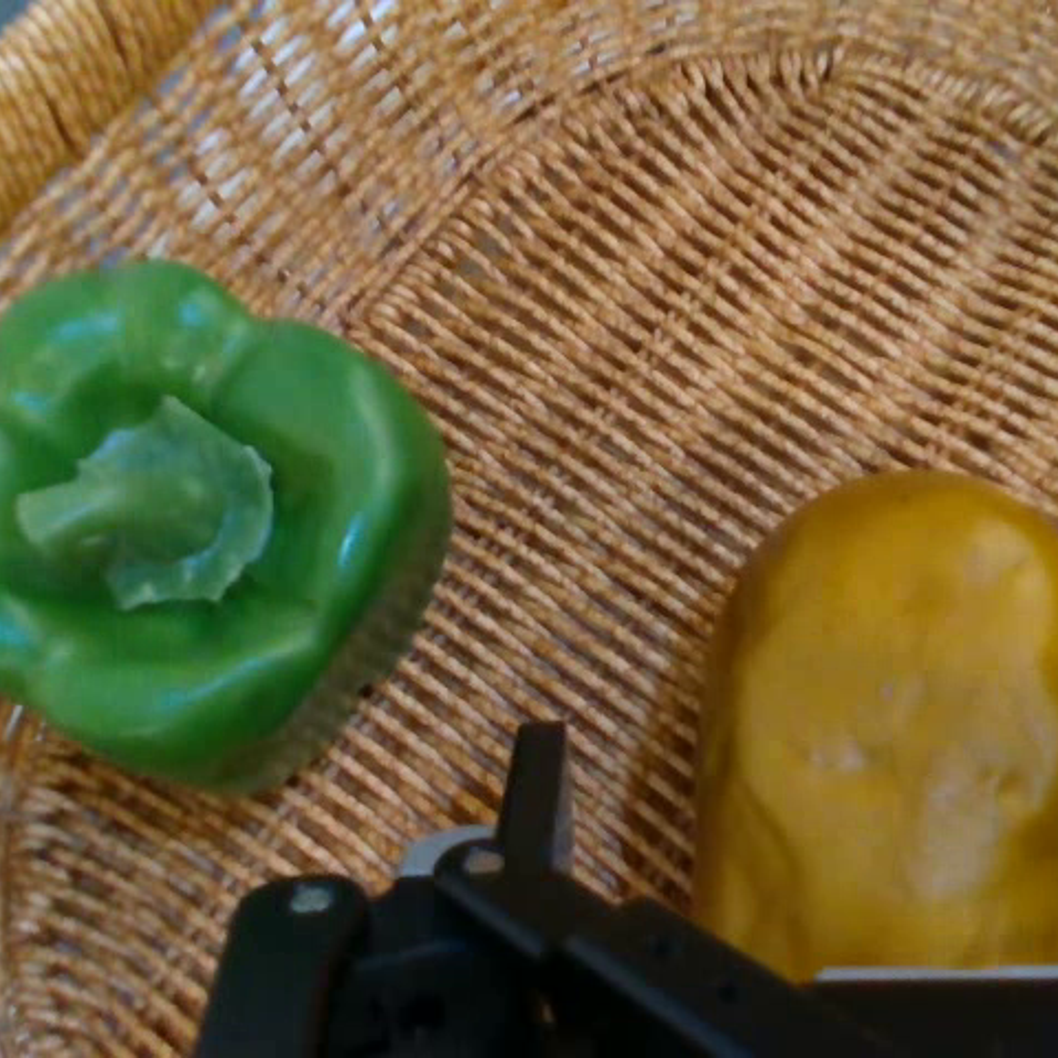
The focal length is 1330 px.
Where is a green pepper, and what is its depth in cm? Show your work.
Location: (159, 519)
Opposite edges: (49, 722), (295, 322)
Size in the image = √((295 - 49)² + (722 - 322)²) = 470 px
True size ≈ 6.4 cm
Distance = focal length × true size / size in the image = 1330 × 6.4 / 470 = 18.1 cm
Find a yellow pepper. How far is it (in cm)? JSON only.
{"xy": [907, 706], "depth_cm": 18.7}
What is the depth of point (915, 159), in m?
0.282
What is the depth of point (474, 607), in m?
0.254
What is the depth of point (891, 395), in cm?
26.3
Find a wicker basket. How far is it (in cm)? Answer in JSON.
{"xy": [790, 243], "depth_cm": 27.7}
